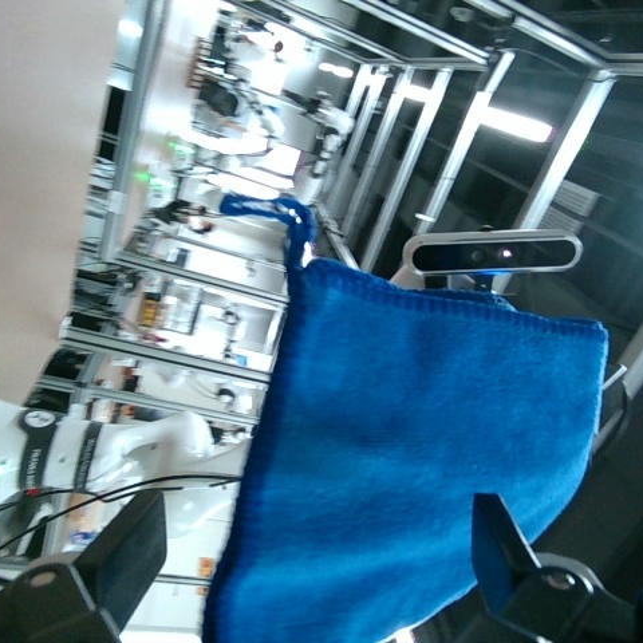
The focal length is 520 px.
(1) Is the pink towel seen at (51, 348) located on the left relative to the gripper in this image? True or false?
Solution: not in the image
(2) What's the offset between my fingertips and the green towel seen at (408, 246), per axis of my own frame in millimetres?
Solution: no green towel in this image
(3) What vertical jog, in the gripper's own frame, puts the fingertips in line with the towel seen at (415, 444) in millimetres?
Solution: 27mm up
